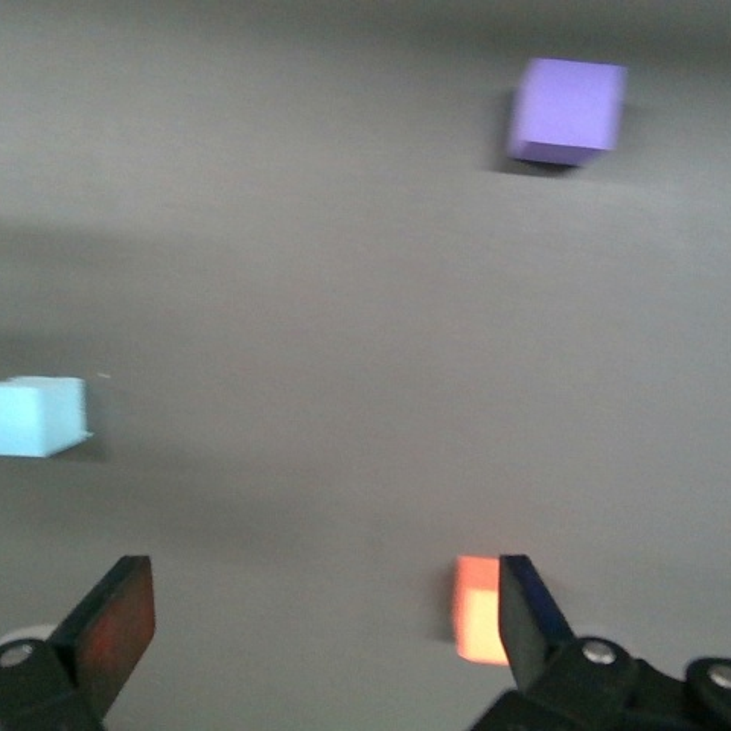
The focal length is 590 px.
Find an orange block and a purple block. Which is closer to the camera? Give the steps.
Orange block: pixel (478, 609), depth ≈ 49.3 cm
Purple block: pixel (565, 111), depth ≈ 43.8 cm
Compare the depths: 43.8 < 49.3
Answer: purple block
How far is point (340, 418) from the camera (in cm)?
53.4
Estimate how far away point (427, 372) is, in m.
0.523
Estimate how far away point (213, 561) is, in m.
0.561
